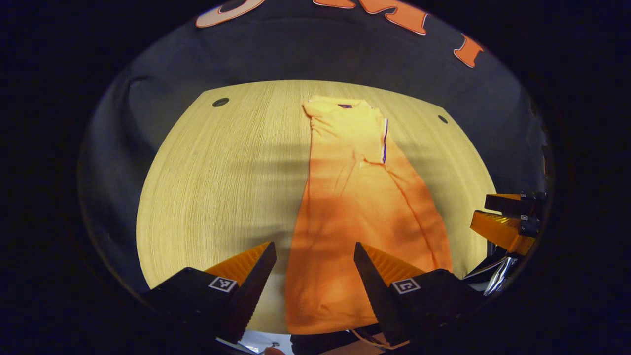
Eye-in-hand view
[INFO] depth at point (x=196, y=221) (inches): 8.1
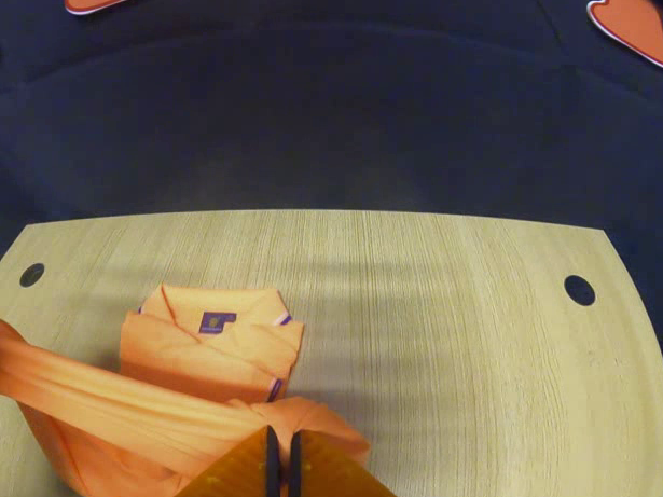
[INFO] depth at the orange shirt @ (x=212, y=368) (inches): 12.5
